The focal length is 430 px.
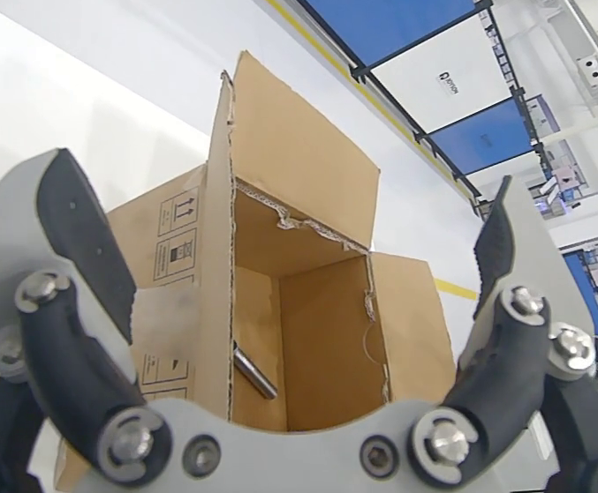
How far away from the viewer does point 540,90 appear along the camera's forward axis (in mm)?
6250

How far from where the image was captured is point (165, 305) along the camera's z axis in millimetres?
289

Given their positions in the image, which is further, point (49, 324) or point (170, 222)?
point (170, 222)

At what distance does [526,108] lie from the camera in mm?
3870

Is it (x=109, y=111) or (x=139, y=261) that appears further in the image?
(x=109, y=111)

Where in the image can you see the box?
[327,310]

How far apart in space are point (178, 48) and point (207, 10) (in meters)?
0.388

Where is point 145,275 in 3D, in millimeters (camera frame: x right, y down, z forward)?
(-127, 24, 356)

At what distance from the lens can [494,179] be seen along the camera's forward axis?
5.408 m

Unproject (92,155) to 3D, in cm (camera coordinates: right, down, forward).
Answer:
(-22.5, -9.7, 44.2)

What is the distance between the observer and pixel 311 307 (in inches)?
24.61

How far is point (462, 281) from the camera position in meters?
3.934

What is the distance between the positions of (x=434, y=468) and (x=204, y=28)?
6.503 ft

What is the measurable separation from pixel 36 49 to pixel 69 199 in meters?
0.434

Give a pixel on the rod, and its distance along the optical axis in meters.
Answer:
(253,371), 0.552 meters

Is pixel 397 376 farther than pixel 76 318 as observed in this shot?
Yes

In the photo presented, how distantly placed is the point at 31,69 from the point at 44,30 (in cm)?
91.3

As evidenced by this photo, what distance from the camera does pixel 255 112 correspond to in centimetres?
39.4

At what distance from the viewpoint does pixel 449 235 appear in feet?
13.528
